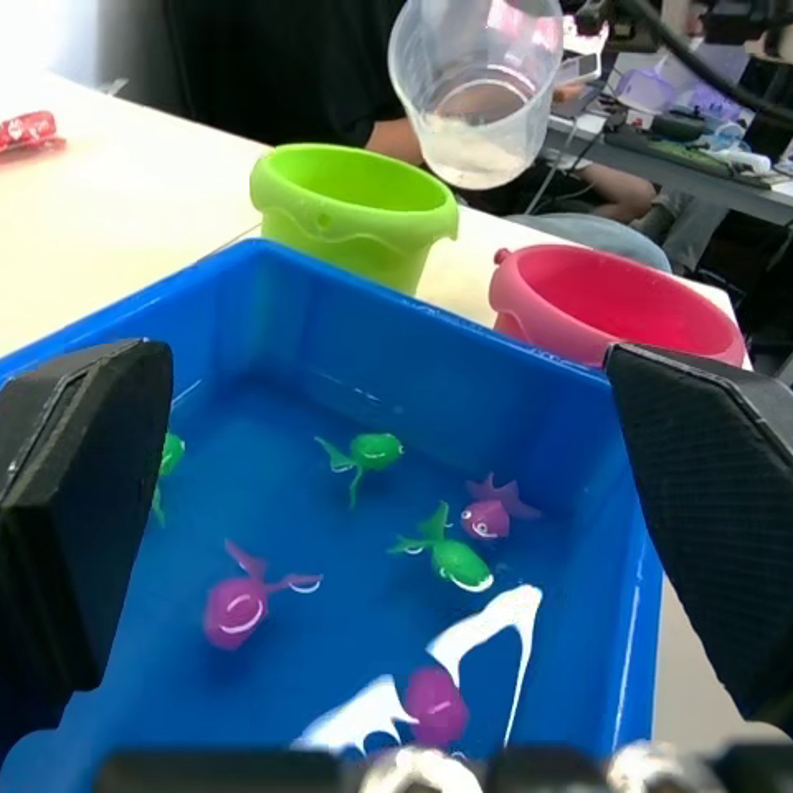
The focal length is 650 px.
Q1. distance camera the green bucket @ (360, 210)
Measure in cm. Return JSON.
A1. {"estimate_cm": 31.3}

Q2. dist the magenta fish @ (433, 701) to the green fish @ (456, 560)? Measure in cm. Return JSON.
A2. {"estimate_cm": 5.6}

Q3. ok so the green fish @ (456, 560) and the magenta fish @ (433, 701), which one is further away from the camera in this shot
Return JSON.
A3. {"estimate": "green fish"}

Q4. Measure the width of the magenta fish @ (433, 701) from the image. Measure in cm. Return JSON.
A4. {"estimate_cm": 1.6}

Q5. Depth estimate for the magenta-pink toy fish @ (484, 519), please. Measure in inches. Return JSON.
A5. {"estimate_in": 10.1}

